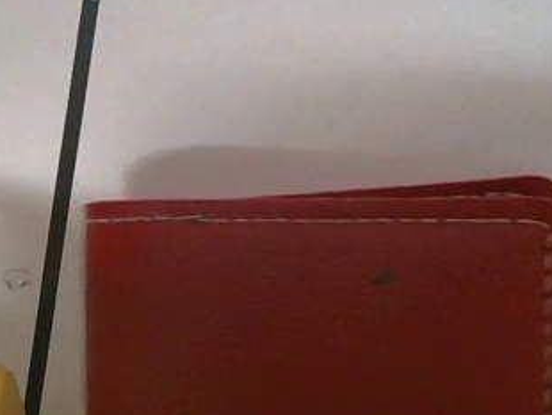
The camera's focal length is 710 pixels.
Depth order question: does the point at column 52, row 298 come after the point at column 422, row 285 going away from the camera? Answer yes or no. -> Yes.
If I'm looking through this camera, how far away is the point at column 337, row 321? -> 10.2 cm.
Could you estimate how far the point at column 428, row 328 is from the camera? -> 9.9 cm.
Estimate depth: the point at column 422, row 25. -> 11.3 cm.
